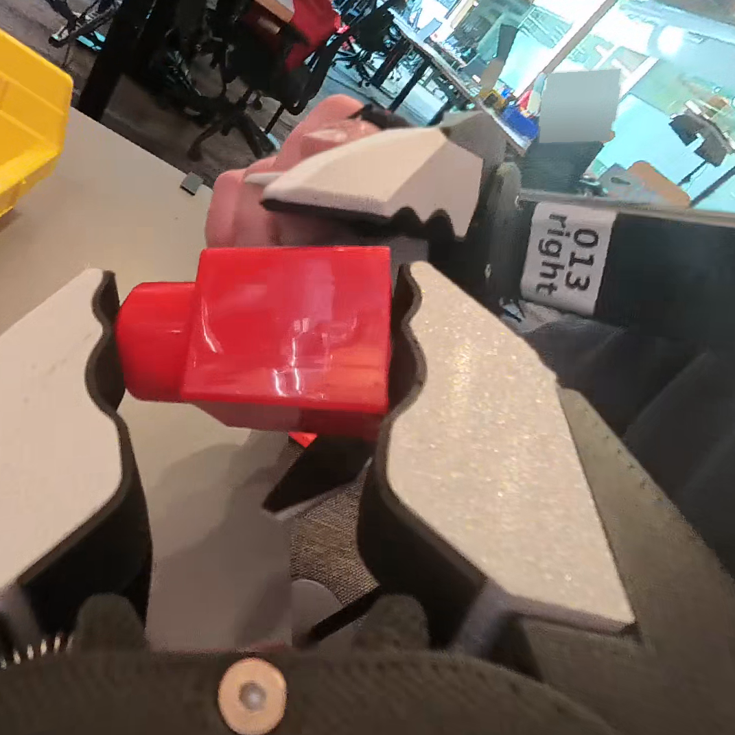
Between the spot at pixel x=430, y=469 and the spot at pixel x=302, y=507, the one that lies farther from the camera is the spot at pixel x=302, y=507.
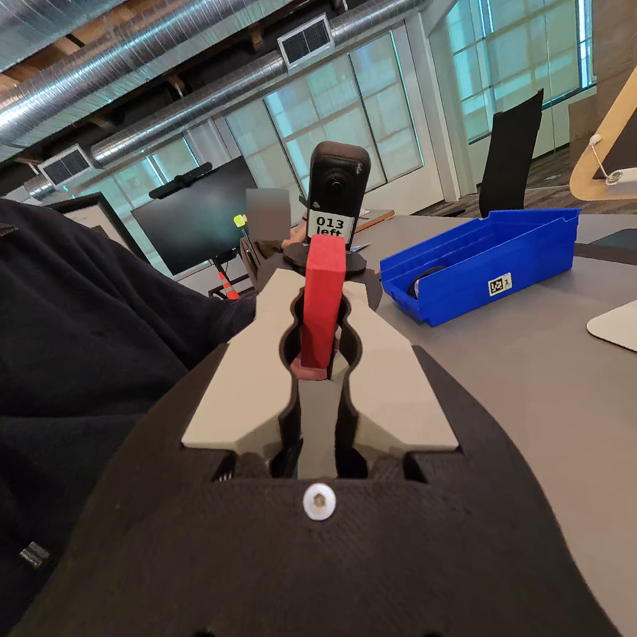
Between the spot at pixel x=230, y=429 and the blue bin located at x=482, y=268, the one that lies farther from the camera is the blue bin located at x=482, y=268.
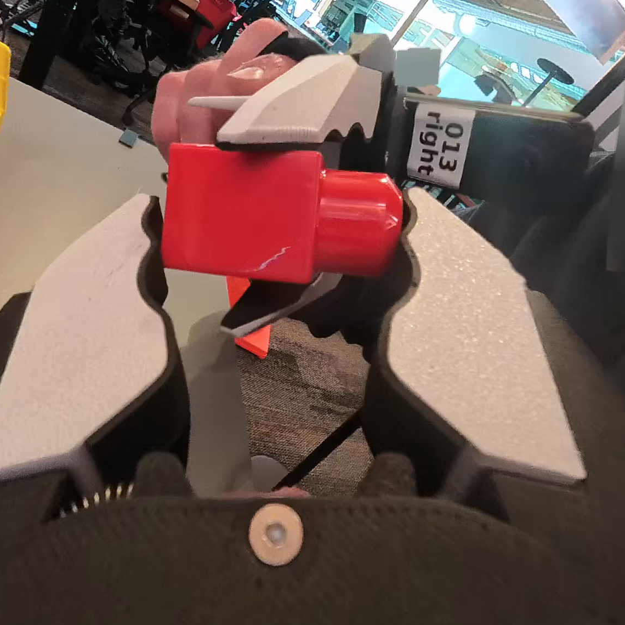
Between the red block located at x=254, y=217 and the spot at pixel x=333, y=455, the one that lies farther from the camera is the spot at pixel x=333, y=455.
